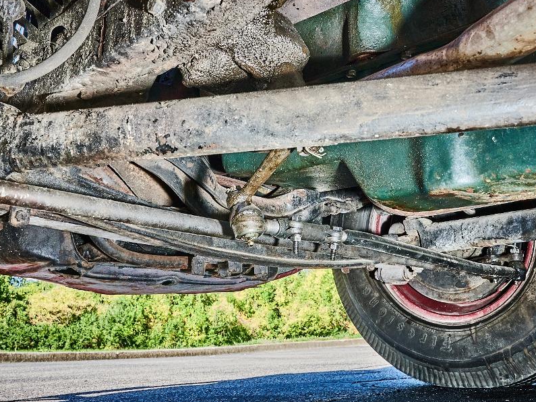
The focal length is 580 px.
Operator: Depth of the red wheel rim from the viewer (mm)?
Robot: about 1590 mm
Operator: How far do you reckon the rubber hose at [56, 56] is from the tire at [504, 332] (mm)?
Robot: about 1270 mm
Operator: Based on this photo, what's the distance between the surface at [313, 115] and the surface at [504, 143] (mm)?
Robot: about 362 mm
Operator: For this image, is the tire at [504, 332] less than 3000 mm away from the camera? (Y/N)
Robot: Y
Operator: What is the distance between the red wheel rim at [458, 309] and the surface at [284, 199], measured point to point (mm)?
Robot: about 665 mm
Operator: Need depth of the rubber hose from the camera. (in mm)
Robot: about 839 mm
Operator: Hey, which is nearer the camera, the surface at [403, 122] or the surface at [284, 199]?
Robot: the surface at [403, 122]
